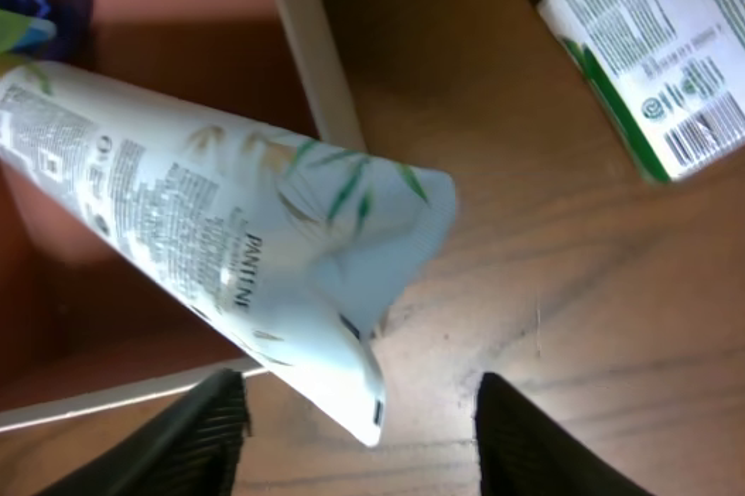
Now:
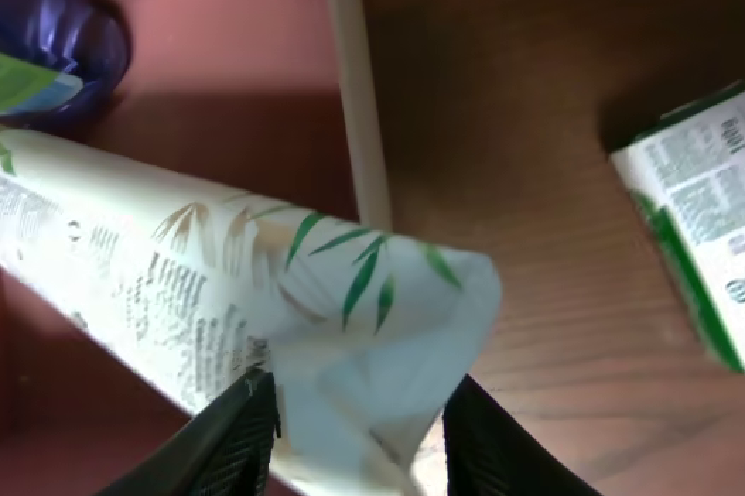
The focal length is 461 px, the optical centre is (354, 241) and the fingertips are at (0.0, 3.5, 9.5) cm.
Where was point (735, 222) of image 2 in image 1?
[646, 46]
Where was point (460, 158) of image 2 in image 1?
[405, 41]
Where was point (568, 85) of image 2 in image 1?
out of view
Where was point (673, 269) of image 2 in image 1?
[605, 105]
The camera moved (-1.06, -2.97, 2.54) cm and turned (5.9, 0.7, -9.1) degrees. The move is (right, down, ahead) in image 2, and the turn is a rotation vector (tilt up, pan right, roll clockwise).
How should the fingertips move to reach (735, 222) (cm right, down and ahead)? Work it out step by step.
Same point in image 1: (646, 46)
Lens distortion: small
Corrected for the turn = (646, 46) rotated by (-5.9, -0.7, 9.1) degrees = (651, 146)
Shift in x = 651 − 735 = -84 px
Pixels from centre = 651 − 354 = 297 px
Depth = (focal length × move right − pixels from centre × move ahead) ÷ shift = (461 × (-1.06) − 297 × 2.54) ÷ (-84) = (-488.66 − 754.38) ÷ (-84) = -1243.04 ÷ (-84) = 14.8 cm
Right of the camera ≈ 12.4 cm
Down from the camera ≈ -0.6 cm
From the fingertips = (right, down, depth) − fingertips = (12.4, -0.6, 14.8) − (0.0, 3.5, 9.5) = (12.4, -4.1, 5.3) cm
Between the fingers? no
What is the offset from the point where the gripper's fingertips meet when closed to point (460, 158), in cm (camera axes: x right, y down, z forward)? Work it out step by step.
Same point in image 1: (405, 41)
Lens distortion: small
Corrected for the turn = (405, 41) rotated by (-5.9, -0.7, 9.1) degrees = (424, 105)
Shift in y = 105 − 158 = -53 px
Pixels from centre = 105 − 241 = -136 px
Depth = (focal length × move down − pixels from centre × move ahead) ÷ shift = (461 × (-2.97) − (-136) × 2.54) ÷ (-53) = (-1369.17 − (-345.44)) ÷ (-53) = -1023.73 ÷ (-53) = 19.3 cm
Right of the camera = (x − centre x) × depth ÷ focal length = (460 − 354) × 19.3 ÷ 461 = 4.4 cm
Down from the camera = (y − centre y) × depth ÷ focal length = (158 − 241) × 19.3 ÷ 461 = -3.5 cm
From the fingertips = (right, down, depth) − fingertips = (4.4, -3.5, 19.3) − (0.0, 3.5, 9.5) = (4.4, -7.0, 9.8) cm
Between the fingers? no
